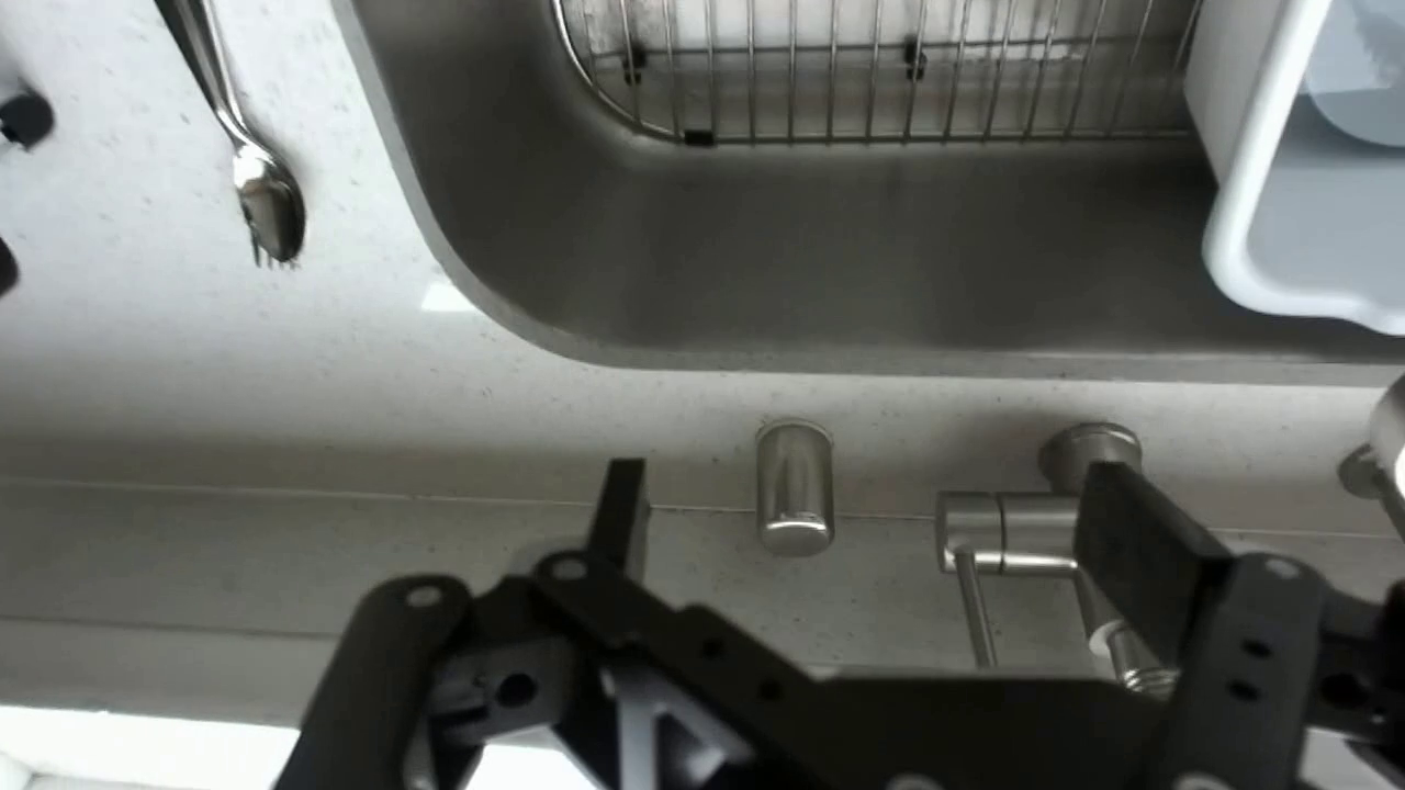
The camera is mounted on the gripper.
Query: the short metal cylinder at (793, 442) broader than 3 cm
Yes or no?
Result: yes
